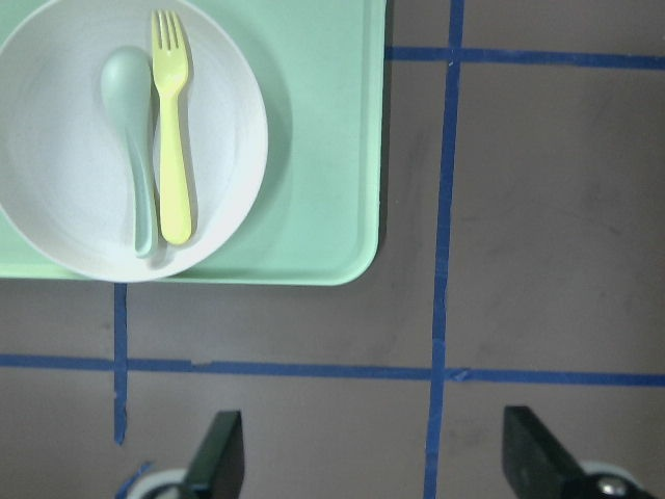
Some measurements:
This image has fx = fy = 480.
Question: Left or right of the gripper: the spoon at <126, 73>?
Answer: left

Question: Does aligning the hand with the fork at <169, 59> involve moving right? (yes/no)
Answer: no

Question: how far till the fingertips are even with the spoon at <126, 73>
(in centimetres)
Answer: 18.9

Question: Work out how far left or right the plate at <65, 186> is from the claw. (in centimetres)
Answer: left by 21.1

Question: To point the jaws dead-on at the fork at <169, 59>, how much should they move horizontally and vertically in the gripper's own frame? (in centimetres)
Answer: left by 13.0, then up by 17.3

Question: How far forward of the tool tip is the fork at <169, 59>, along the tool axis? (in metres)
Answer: 0.197

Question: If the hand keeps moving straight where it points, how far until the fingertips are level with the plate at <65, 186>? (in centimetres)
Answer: 20.1

